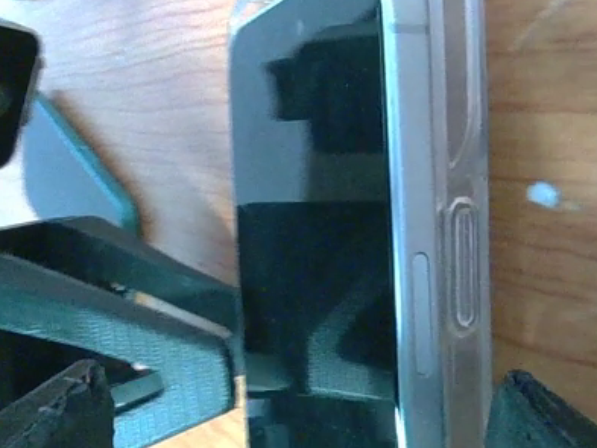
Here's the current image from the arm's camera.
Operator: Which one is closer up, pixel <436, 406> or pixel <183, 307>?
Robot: pixel <436, 406>
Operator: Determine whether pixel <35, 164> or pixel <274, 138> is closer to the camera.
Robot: pixel <274, 138>
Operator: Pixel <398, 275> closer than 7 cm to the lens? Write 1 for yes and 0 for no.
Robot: 0
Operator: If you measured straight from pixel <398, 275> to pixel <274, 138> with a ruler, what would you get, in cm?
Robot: 4.4
